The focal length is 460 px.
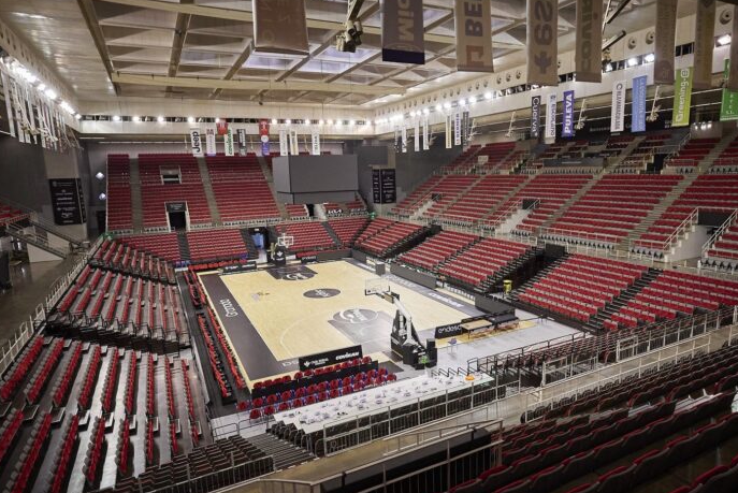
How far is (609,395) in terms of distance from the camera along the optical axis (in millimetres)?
7729

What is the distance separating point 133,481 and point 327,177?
12.9 m

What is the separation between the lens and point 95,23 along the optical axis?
12.7m

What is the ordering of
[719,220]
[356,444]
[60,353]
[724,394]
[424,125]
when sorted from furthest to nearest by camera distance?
[424,125], [719,220], [60,353], [356,444], [724,394]

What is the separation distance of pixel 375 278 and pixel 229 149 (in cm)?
1050

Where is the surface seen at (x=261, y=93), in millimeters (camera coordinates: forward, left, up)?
(25853, 5883, 8484)

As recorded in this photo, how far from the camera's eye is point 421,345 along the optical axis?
14.2 meters

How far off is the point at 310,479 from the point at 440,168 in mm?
32273

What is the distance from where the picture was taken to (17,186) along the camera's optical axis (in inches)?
898

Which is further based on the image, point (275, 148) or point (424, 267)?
point (275, 148)

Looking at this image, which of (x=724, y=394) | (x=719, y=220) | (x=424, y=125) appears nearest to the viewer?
(x=724, y=394)

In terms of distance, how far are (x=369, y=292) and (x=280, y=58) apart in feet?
36.1

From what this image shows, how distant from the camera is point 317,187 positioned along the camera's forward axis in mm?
18388

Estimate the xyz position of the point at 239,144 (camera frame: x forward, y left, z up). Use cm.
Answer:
(3137, 862, 686)

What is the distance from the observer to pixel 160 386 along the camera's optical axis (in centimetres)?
1304

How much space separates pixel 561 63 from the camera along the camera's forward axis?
57.6ft

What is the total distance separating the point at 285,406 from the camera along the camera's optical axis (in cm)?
1169

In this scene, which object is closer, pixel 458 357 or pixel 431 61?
pixel 458 357

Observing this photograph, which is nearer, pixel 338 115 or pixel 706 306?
pixel 706 306

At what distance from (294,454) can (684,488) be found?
636 cm

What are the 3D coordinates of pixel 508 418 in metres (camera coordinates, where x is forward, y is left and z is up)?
(8.74, -2.73, -3.33)

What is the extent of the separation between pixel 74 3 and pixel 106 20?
299 cm

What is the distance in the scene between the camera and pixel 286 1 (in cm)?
529
